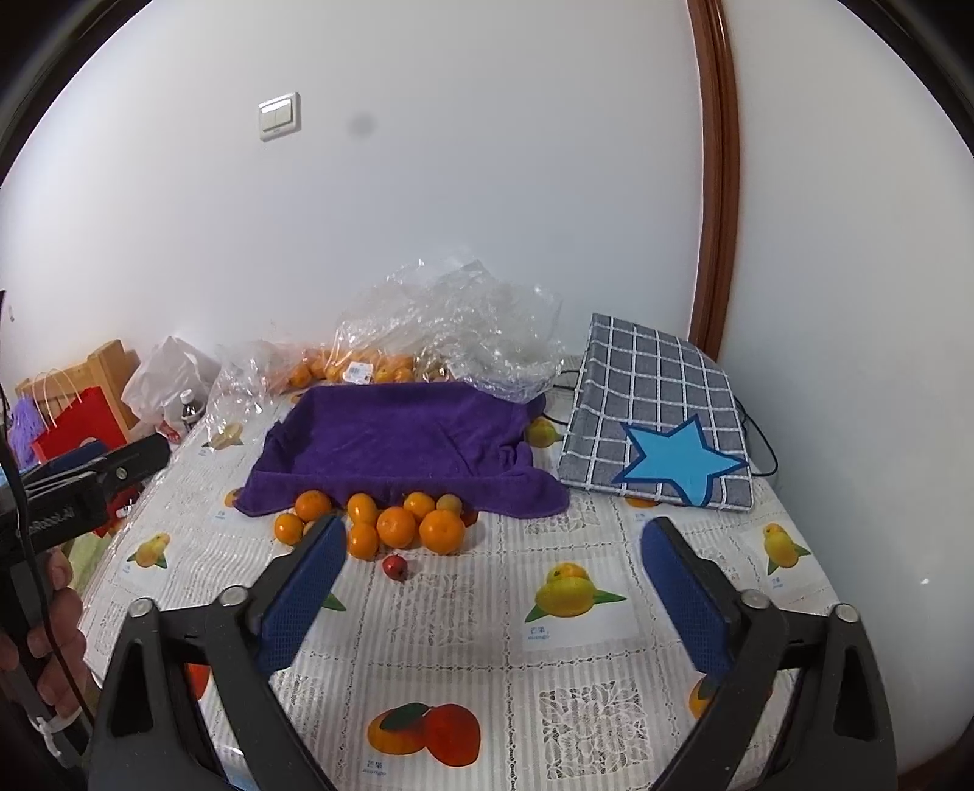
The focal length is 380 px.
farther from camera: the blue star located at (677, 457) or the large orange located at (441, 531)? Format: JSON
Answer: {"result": "blue star"}
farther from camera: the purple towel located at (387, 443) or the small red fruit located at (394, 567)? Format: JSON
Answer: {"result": "purple towel"}
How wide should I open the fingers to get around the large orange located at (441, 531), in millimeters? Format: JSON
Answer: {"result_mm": 42}
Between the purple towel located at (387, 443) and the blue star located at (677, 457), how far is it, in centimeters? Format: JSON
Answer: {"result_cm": 37.2}
